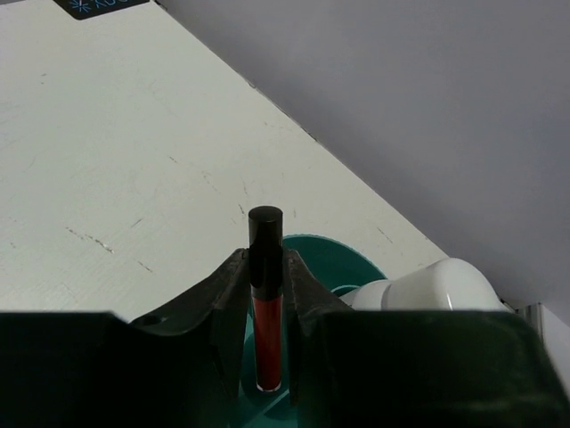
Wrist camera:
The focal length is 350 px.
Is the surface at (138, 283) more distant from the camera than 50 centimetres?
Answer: no
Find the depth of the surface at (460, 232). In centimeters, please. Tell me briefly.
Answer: It's roughly 48.9 centimetres from the lens.
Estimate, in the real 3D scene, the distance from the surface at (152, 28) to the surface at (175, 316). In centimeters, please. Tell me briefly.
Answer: About 42.3 centimetres apart.
